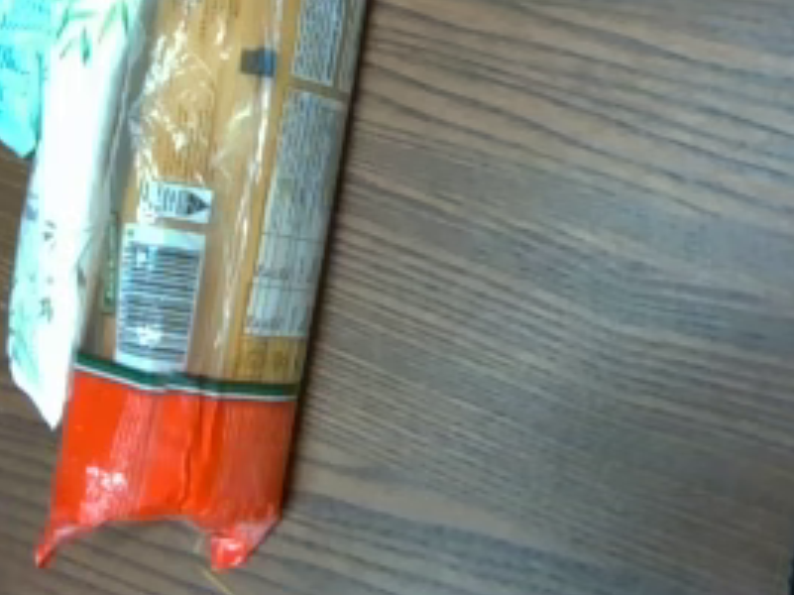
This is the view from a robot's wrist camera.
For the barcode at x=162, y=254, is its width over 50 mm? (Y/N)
N
